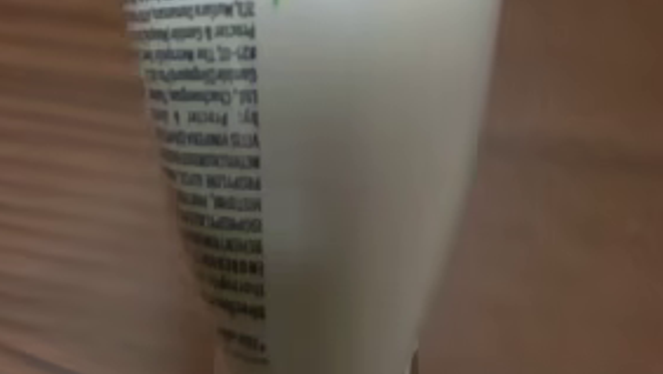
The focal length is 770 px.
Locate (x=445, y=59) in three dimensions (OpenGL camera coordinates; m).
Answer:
(0.010, 0.012, -0.070)

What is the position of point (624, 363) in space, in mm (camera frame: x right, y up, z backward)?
(102, -61, -269)

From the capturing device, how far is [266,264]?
0.070 metres

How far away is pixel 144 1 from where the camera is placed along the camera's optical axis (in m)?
0.071

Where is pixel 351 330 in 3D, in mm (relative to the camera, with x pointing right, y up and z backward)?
(2, -13, -71)

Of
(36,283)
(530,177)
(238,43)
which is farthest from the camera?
(530,177)

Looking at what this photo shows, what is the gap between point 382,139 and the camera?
6.8 cm

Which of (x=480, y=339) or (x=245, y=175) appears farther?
(x=480, y=339)

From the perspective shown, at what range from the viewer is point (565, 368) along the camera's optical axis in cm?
26.6

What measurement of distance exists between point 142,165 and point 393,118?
0.667 ft

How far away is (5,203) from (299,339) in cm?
21.0

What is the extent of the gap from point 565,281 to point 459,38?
8.53 inches

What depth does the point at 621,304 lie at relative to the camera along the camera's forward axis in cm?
27.2

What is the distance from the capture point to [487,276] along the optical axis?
268 millimetres

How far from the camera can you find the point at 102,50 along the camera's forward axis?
0.263 metres

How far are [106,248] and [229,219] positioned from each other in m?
0.196

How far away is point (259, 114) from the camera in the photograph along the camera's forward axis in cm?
6.7

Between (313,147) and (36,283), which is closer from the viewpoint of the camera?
(313,147)

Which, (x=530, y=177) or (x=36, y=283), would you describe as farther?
(x=530, y=177)

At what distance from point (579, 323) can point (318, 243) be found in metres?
0.223

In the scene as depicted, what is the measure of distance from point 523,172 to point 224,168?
0.220m

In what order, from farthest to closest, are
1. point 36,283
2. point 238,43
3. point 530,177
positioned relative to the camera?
point 530,177 > point 36,283 > point 238,43

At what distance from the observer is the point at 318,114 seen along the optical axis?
0.217 feet
